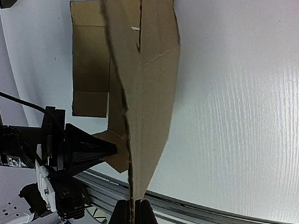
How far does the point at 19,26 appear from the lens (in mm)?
468

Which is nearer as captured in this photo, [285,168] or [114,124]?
[285,168]

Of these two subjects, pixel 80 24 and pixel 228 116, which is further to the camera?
pixel 80 24

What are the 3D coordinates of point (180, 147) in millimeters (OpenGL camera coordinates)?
(44, -50, -306)

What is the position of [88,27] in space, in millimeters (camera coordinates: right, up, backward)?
(-83, 116, -281)

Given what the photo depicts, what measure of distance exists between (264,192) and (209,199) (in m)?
0.089

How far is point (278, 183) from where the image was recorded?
0.235 meters

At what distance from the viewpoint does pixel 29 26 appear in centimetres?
43.5

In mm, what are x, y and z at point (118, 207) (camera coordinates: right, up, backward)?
(-13, -40, -86)

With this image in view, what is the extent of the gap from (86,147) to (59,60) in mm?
215

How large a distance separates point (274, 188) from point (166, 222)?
21.6 cm

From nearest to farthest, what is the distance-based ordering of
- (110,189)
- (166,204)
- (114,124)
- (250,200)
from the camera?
(250,200) < (114,124) < (166,204) < (110,189)

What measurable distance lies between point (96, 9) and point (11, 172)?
620mm

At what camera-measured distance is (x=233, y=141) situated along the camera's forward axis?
254mm

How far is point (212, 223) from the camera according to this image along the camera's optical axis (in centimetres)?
31.8

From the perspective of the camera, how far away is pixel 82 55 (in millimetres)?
298

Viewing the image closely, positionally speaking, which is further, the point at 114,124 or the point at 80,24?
the point at 114,124

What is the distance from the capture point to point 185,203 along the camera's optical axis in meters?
0.347

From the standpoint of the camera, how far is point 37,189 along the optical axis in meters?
0.491

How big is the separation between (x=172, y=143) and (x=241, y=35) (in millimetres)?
175

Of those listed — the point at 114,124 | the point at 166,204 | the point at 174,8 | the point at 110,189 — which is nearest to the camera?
the point at 174,8

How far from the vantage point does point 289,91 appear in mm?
194

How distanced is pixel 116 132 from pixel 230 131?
164 mm
